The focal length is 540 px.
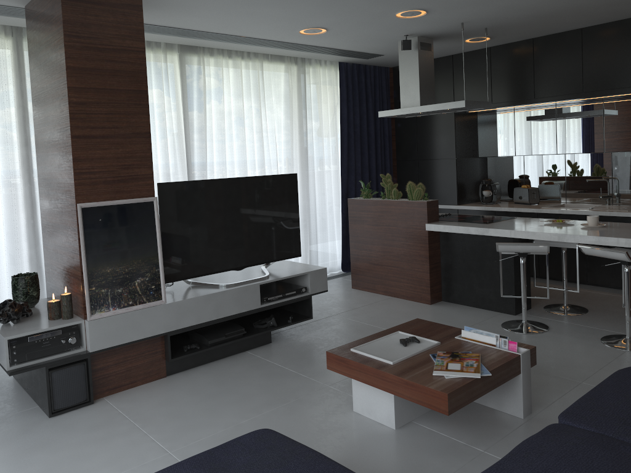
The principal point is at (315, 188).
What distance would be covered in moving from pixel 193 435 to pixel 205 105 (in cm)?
335

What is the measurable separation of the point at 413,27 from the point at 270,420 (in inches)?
140

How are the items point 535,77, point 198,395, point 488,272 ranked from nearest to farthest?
point 198,395
point 488,272
point 535,77

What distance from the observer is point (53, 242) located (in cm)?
364

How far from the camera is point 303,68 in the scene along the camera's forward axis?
6.25 metres

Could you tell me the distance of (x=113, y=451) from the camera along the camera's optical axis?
2.71 m

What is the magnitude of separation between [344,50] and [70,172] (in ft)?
11.3

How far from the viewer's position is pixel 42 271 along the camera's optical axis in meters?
4.52

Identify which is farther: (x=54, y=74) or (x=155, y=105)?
(x=155, y=105)

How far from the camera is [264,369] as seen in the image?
3.67m

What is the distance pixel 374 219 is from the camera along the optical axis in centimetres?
550

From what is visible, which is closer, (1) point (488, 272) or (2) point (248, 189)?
(2) point (248, 189)

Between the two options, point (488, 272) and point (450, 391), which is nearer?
point (450, 391)

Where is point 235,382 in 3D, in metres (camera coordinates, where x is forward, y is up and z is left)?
(3.48, -1.25, 0.51)

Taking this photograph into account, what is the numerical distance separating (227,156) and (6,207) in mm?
2087

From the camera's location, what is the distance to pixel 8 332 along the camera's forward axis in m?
3.10

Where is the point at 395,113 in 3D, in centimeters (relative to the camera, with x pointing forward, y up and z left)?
(548, 75, -80)

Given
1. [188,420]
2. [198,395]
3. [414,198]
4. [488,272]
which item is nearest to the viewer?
[188,420]

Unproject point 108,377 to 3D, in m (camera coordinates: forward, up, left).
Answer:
(3.37, -1.17, 1.28)

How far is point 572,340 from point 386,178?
226cm

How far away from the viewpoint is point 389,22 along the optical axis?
472cm

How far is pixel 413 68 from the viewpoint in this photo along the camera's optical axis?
5397 mm

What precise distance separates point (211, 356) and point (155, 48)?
291 cm
